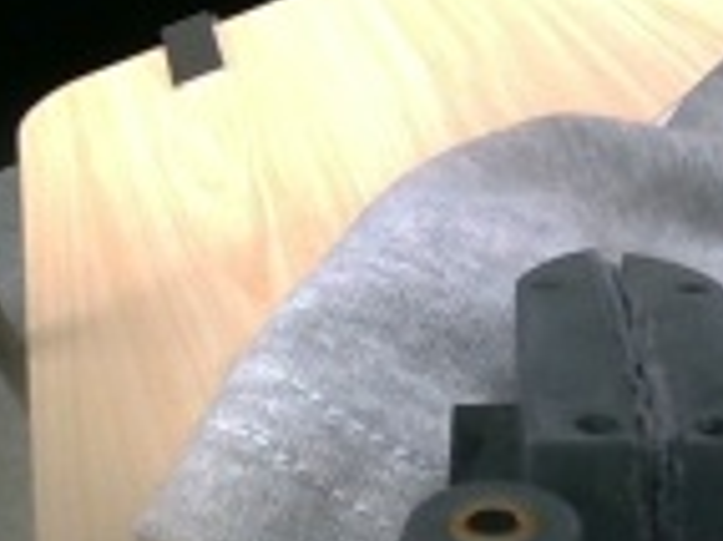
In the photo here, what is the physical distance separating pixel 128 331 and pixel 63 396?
0.088 feet

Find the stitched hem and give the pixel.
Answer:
(280, 437)

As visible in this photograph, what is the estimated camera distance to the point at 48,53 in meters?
1.283

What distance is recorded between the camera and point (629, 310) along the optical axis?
0.111 m

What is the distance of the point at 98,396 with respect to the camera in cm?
32.0

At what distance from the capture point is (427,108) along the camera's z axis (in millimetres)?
370

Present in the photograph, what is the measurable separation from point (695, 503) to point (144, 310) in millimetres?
276

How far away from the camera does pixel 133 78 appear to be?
44.7cm

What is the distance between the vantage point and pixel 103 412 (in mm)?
316

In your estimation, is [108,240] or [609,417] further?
[108,240]

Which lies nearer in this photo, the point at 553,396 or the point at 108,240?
the point at 553,396

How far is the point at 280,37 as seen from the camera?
43.6 centimetres

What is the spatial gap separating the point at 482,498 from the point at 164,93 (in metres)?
0.375

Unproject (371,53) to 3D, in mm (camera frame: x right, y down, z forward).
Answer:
(5, -80, 407)

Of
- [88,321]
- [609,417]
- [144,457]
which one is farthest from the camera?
[88,321]

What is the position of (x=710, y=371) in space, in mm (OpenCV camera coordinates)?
(30, 9, 90)

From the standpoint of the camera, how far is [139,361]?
0.326m

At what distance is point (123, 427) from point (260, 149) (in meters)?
0.117
